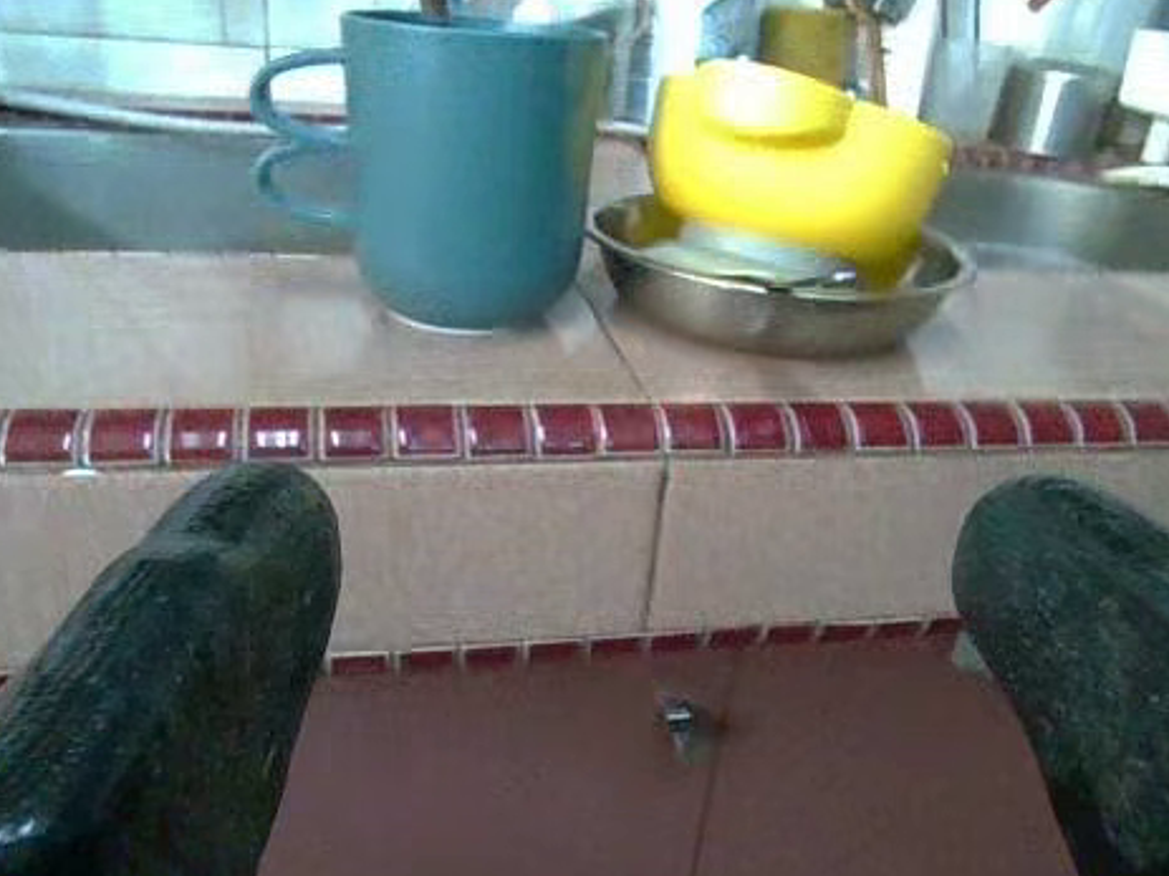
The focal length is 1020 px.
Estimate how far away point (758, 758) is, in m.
0.454
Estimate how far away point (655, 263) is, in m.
0.340
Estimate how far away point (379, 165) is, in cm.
32.3
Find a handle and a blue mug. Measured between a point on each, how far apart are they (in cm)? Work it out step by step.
Handle: pixel (306, 135), depth: about 32.5 cm
Blue mug: pixel (468, 135), depth: about 31.5 cm
Difference across the image: about 5.3 cm
Depth difference = 32.5 - 31.5 = 1.0 cm
Straight-line distance = sqrt(difference across the image^2 + depth difference^2) = sqrt(5.3^2 + 1.0^2) = 5.4 cm
